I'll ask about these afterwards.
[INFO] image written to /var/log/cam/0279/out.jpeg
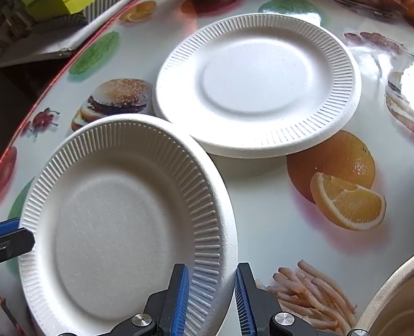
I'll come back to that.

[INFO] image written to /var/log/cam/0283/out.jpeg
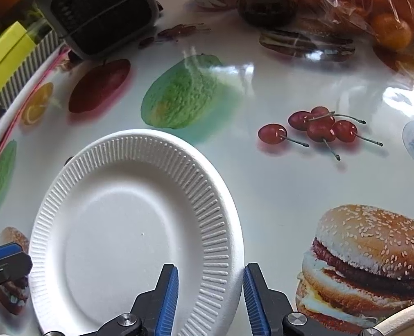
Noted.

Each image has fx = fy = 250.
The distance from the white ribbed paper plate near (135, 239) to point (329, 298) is 12.2 cm.
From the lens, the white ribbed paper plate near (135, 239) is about 15.0 cm away.
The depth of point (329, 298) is 11.2 cm.
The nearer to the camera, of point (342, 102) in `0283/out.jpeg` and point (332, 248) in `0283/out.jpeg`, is point (332, 248) in `0283/out.jpeg`.
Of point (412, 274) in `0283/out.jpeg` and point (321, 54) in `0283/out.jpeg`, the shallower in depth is point (412, 274) in `0283/out.jpeg`.
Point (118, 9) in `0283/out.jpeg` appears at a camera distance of 23.3 cm.
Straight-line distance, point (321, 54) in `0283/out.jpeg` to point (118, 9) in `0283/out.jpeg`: 21.7 cm.
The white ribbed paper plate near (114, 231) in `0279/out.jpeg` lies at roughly 14.8 cm from the camera.
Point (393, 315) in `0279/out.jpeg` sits 9.4 cm from the camera.
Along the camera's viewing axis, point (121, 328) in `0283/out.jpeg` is 6.6 cm out.
